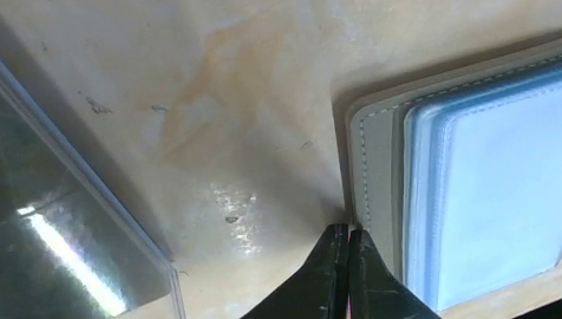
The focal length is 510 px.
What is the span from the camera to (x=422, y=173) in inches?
5.05

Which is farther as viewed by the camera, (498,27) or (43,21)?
(498,27)

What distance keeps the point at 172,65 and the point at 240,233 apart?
0.055 m

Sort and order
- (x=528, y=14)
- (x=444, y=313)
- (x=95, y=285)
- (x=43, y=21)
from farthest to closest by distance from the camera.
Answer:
(x=444, y=313)
(x=95, y=285)
(x=528, y=14)
(x=43, y=21)

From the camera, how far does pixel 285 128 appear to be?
0.393ft

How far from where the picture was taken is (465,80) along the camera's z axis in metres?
0.118

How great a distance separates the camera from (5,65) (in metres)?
0.095

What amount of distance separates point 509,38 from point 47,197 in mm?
111

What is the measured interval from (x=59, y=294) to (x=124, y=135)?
5.1cm

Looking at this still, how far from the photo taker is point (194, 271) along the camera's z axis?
0.479ft

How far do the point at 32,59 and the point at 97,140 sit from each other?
0.81 inches

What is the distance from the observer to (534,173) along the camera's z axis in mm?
137

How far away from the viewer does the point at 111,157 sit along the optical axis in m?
0.113

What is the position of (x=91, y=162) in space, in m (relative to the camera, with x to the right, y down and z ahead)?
(-0.039, 0.001, 0.113)

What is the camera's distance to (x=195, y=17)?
97 mm

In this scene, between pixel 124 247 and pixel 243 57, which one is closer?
pixel 243 57

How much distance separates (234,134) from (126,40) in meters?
0.031

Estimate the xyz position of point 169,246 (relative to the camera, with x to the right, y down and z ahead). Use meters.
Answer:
(-0.029, 0.023, 0.137)

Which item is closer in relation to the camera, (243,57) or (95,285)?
(243,57)

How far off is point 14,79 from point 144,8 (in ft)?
0.086

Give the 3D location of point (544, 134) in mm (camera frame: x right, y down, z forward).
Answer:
(69, -7, 127)

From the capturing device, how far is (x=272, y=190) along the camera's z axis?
0.435ft

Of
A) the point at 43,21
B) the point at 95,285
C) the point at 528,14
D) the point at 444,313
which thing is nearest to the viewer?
the point at 43,21
